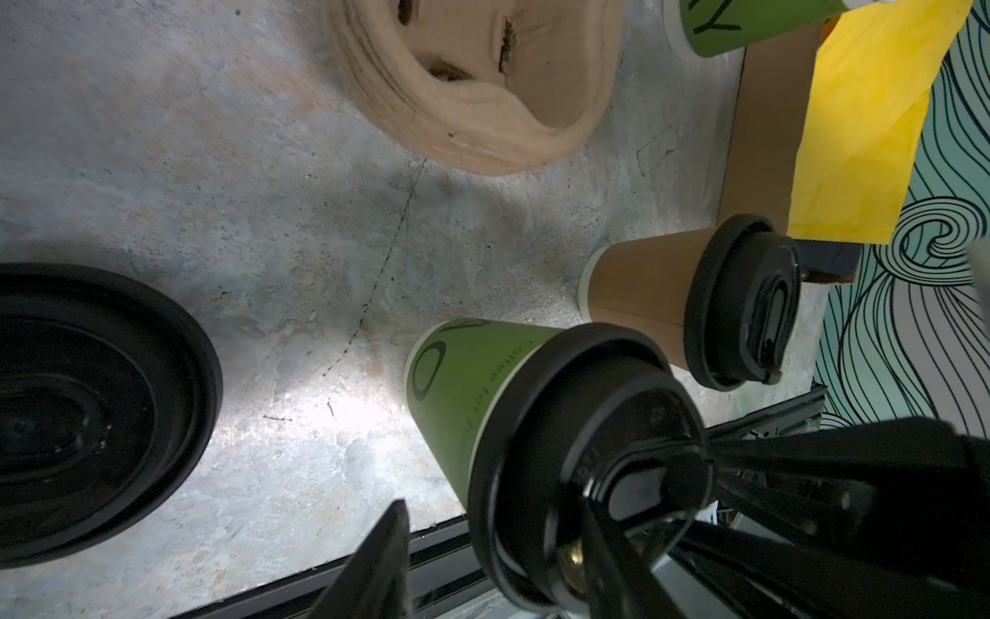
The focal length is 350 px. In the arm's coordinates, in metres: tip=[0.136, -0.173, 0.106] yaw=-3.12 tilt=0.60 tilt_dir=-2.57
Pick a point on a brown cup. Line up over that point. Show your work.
Brown cup: at (642, 290)
Where the gripper would land: (484, 519)
Error right in the picture ≈ 0.134 m
Error up in the picture ≈ 0.048 m
Picture right, in the arm's axes = (cos(yaw), sin(yaw)) = (cos(-3.12), sin(-3.12)) = (-1.000, -0.022)
Picture up, in the arm's axes = (-sin(yaw), cos(yaw)) = (0.022, -1.000)
Move = error right × picture right + error up × picture up = 0.134 × (-1.000, -0.022) + 0.048 × (0.022, -1.000) = (-0.133, -0.051) m
Target = tip + move = (0.136, -0.173) + (-0.133, -0.051) = (0.003, -0.224) m
Length of the move = √((-0.133)² + (-0.051)²) = 0.142 m
Lined up before moving (within 0.02 m)? 0.142 ≥ 0.02, so no
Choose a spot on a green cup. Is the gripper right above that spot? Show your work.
Green cup: at (471, 391)
Where the gripper would land: (484, 519)
Error right in the picture ≈ 0.008 m, ignoring height (the point only appears left of the landing spot because of the viewpoint)
Error up in the picture ≈ 0.027 m
Picture right, in the arm's axes = (cos(yaw), sin(yaw)) = (cos(-3.12), sin(-3.12)) = (-1.000, -0.022)
Picture up, in the arm's axes = (-sin(yaw), cos(yaw)) = (0.022, -1.000)
Move = error right × picture right + error up × picture up = 0.008 × (-1.000, -0.022) + 0.027 × (0.022, -1.000) = (-0.007, -0.027) m
Target = tip + move = (0.136, -0.173) + (-0.007, -0.027) = (0.129, -0.200) m
Length of the move = √((-0.007)² + (-0.027)²) = 0.028 m
Lined up (within 0.02 m)? 0.028 ≥ 0.02, so no
